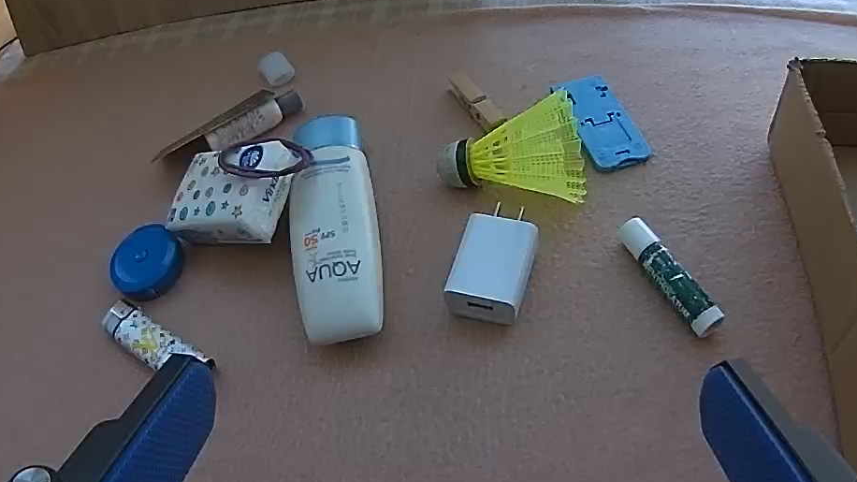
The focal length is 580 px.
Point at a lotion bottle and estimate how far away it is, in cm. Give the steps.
Position in the image: (335, 222)
Endpoints: (291, 232), (377, 226)
Apparent size = √((377 − 291)² + (232 − 226)²) = 86 px
True size ≈ 4.5 cm
Distance = focal length × true size / apparent size = 580 × 4.5 / 86 = 30.3 cm
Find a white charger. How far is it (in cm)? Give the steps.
Position in the image: (496, 255)
Endpoints: (475, 319), (506, 217)
Apparent size = √((506 − 475)² + (319 − 217)²) = 107 px
True size ≈ 5.1 cm
Distance = focal length × true size / apparent size = 580 × 5.1 / 107 = 27.6 cm
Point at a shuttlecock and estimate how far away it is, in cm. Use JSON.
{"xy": [532, 150], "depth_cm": 28.4}
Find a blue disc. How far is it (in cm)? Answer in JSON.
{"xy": [148, 260], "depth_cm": 30.0}
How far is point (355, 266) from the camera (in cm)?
27.2
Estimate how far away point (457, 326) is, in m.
0.27
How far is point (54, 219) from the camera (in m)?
0.35
